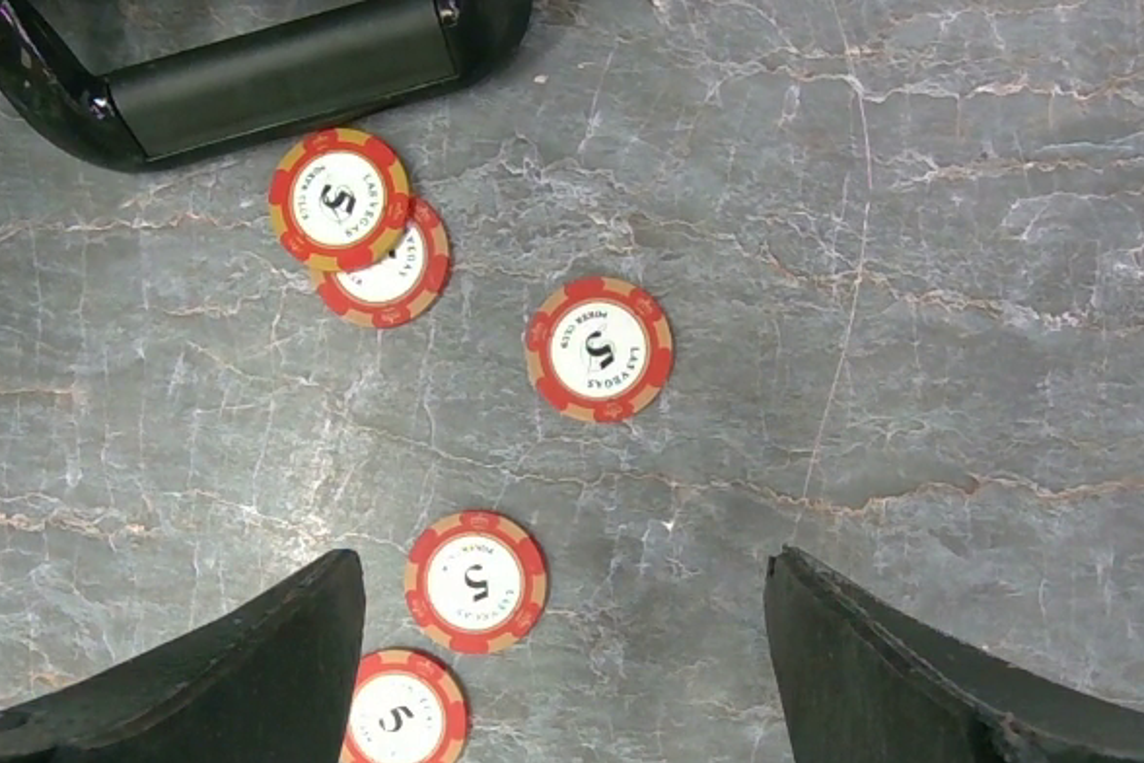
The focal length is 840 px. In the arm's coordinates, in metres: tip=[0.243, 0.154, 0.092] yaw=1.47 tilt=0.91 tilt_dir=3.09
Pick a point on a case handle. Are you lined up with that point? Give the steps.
Case handle: pixel (277, 78)
Where the gripper would land if lowered vertically: (586, 536)
Offset right in the image: about -0.079 m
Offset up in the image: about 0.120 m
Image right, in the arm's axes = (cos(yaw), sin(yaw)) = (cos(1.47), sin(1.47)) = (0.101, 0.995)
Image up, in the arm's axes = (-sin(yaw), cos(yaw)) = (-0.995, 0.101)
Move = offset right * image right + offset up * image up = -0.079 * (0.101, 0.995) + 0.120 * (-0.995, 0.101) = (-0.127, -0.066) m
New position = tip + move = (0.243, 0.154) + (-0.127, -0.066) = (0.116, 0.088) m
Distance to move = sqrt((-0.127)^2 + (-0.066)^2) = 0.143 m
Lined up (within 0.02 m)? 0.143 >= 0.02, so no
